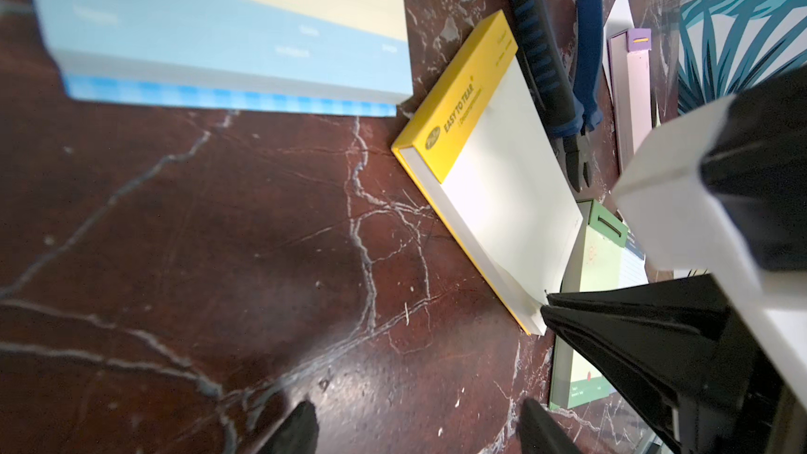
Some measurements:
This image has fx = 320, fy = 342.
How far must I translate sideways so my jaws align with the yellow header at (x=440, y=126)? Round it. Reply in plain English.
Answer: Measured left/right from the fingertips, the yellow header at (x=440, y=126) sits 1 centimetre to the right.
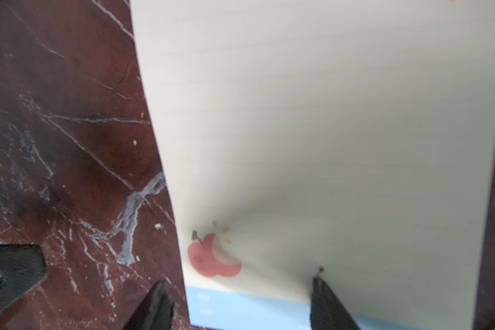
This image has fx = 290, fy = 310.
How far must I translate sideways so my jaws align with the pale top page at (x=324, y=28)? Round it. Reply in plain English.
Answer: Measured left/right from the fingertips, the pale top page at (x=324, y=28) sits 2 centimetres to the right.
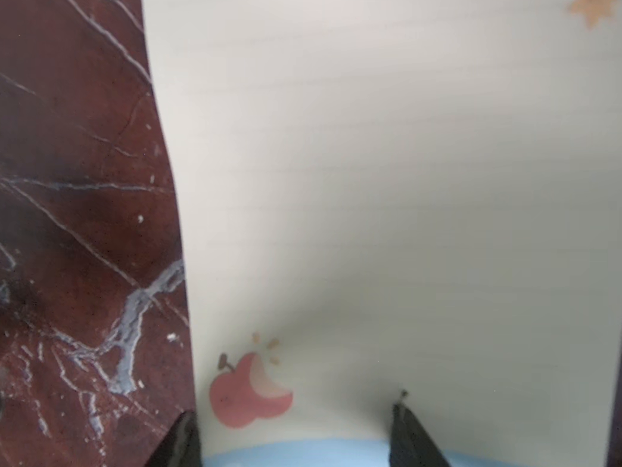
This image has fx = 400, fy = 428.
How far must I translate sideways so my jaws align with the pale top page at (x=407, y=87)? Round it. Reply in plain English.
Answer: Measured left/right from the fingertips, the pale top page at (x=407, y=87) sits 2 centimetres to the right.
